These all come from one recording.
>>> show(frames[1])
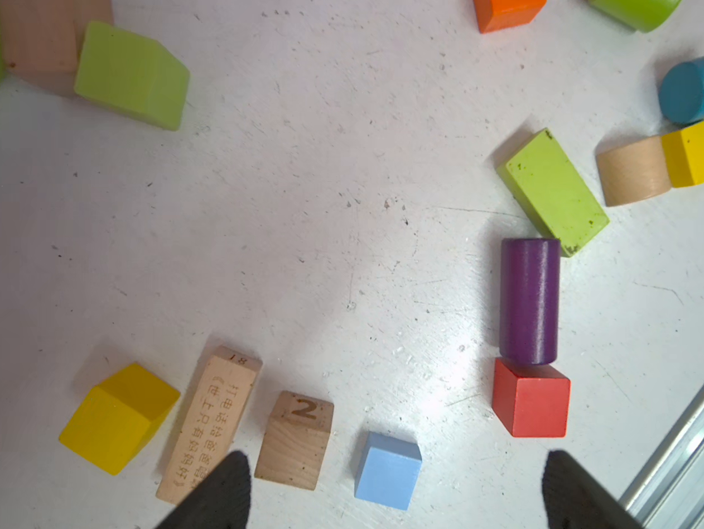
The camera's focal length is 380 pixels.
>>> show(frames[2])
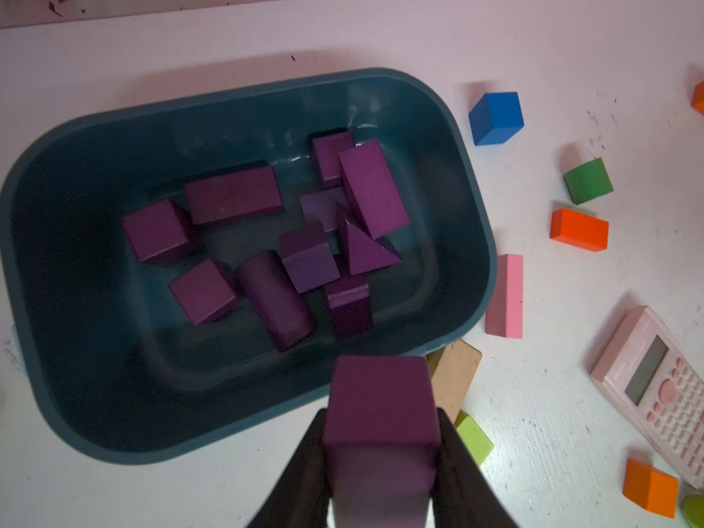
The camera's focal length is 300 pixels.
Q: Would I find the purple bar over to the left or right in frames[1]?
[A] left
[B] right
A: B
